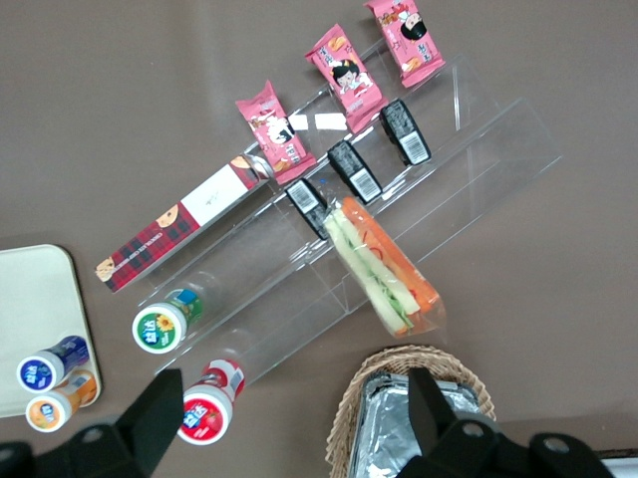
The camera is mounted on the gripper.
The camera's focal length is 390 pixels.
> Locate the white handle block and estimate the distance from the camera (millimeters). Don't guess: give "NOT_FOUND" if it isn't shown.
NOT_FOUND
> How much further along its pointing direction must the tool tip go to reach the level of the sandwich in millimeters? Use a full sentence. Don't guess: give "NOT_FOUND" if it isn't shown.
Measured along the approach axis, the fingertips are short of the sandwich by 202mm.
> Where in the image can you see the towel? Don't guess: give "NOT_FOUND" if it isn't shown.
NOT_FOUND
